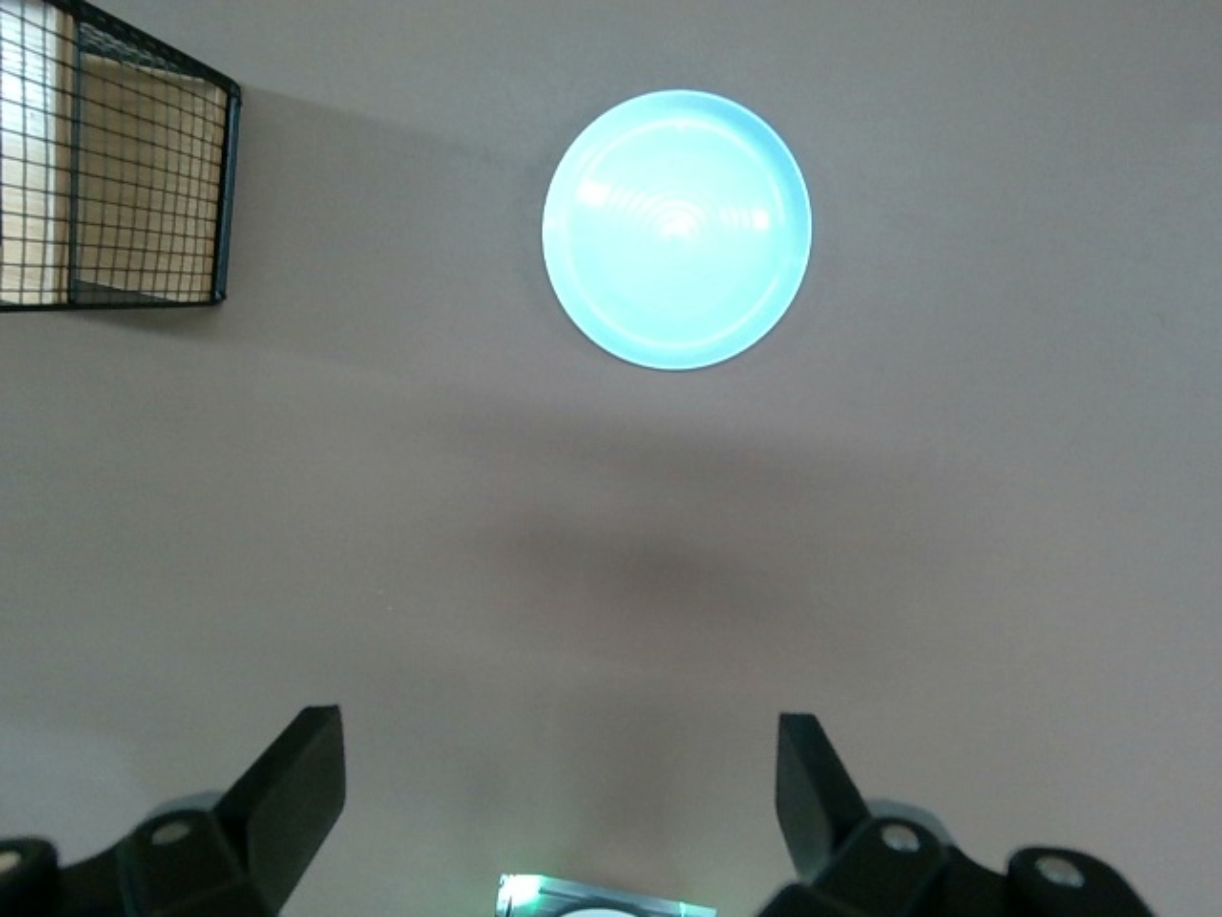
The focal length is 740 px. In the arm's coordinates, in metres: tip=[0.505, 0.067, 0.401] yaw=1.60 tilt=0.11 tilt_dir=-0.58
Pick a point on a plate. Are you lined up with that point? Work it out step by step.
Plate: pixel (676, 209)
Spot straight below the gripper: (629, 431)
Gap right in the picture: about 0.035 m
Gap up in the picture: about 0.159 m
Picture right, in the arm's axes = (cos(yaw), sin(yaw)) = (cos(1.60), sin(1.60)) = (-0.029, 1.000)
Picture up, in the arm's axes = (-sin(yaw), cos(yaw)) = (-1.000, -0.029)
Move = gap right * picture right + gap up * picture up = 0.035 * (-0.029, 1.000) + 0.159 * (-1.000, -0.029) = (-0.160, 0.030) m
Goal = tip + move = (0.505, 0.067) + (-0.160, 0.030) = (0.345, 0.097) m
Distance to move = sqrt((-0.160)^2 + 0.030^2) = 0.163 m
Lined up (within 0.02 m)? 0.163 >= 0.02, so no
